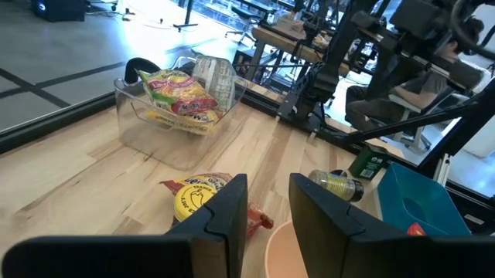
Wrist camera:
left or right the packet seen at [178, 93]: left
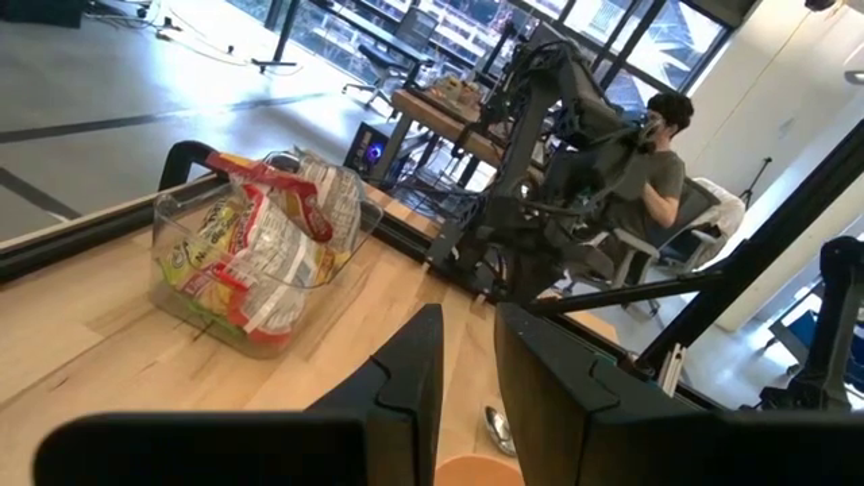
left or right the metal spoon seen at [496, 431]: right
